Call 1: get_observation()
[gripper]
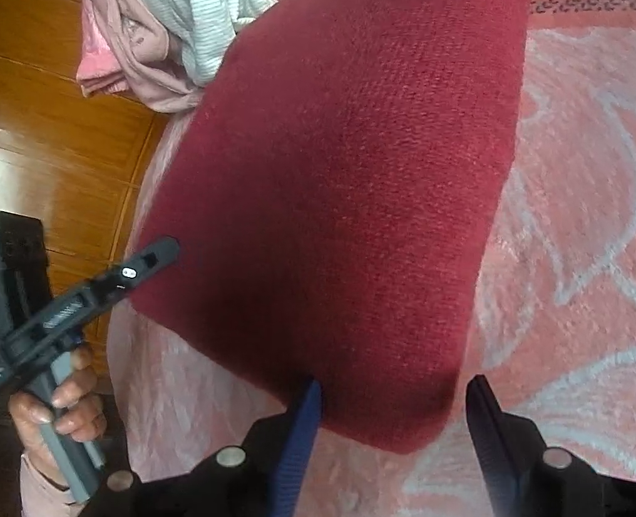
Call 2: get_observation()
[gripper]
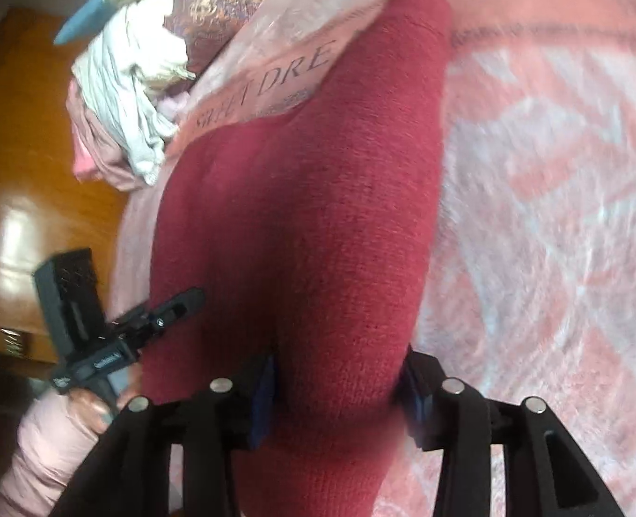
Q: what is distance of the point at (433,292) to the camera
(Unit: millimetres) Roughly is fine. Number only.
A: 123
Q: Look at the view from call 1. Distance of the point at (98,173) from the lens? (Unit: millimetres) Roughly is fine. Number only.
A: 1612
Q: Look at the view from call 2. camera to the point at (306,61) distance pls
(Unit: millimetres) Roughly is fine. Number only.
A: 246
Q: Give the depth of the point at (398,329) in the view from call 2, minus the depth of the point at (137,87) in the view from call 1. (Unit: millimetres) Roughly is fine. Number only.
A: -456
